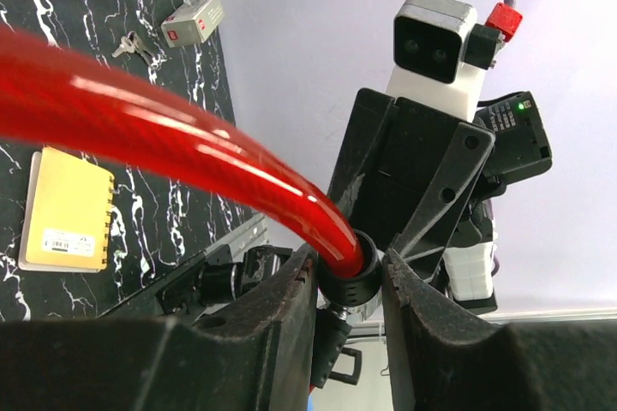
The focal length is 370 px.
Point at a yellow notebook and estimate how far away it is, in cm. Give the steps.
Position in the image: (65, 239)
Edges: (27, 207), (110, 215)
Apparent span = √((110 - 27)² + (215 - 207)²) = 83 px
True span ≈ 7.6 cm
Distance from the camera = focal length · true span / apparent span = 370 · 7.6 / 83 = 33.9 cm
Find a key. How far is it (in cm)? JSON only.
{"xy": [125, 47], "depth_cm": 45.0}
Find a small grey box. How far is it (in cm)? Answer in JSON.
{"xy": [191, 23], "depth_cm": 52.2}
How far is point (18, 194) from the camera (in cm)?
30.6
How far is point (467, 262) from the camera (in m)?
0.44
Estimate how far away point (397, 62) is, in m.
0.24
